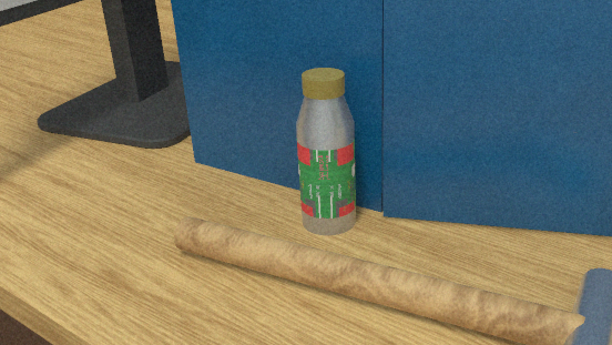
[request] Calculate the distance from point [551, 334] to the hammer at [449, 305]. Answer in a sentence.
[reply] That's roughly 6.1 centimetres.
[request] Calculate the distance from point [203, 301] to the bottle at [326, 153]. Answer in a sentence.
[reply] That's roughly 13.1 centimetres.
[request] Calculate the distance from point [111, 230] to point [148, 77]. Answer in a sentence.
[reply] That's roughly 27.2 centimetres.
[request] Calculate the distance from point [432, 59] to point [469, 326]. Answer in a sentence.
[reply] That's roughly 18.1 centimetres.
